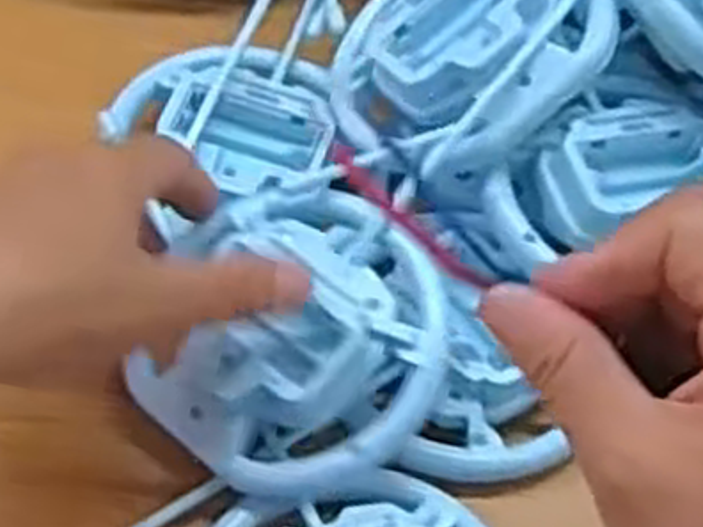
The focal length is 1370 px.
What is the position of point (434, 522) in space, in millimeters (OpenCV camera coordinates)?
(26, 81, 423)

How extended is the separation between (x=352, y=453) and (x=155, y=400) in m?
0.069

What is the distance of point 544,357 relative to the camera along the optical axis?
317 millimetres

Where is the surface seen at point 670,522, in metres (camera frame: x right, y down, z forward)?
(0.067, 0.054, 0.287)

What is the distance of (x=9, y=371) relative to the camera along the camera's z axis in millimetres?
349

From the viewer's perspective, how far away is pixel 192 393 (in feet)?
1.412

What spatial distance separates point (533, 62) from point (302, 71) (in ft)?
0.330

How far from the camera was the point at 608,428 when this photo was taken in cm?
29.8

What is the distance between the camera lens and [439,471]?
428mm

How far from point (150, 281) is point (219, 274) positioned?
2.4cm

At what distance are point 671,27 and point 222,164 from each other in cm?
16.1

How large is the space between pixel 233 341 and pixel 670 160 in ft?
0.558

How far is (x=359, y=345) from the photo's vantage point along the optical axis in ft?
1.392

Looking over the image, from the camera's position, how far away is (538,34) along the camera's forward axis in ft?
1.541

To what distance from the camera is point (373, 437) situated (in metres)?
0.422

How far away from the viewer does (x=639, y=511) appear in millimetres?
291

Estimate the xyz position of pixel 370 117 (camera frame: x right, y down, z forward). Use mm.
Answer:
(7, -56, 532)
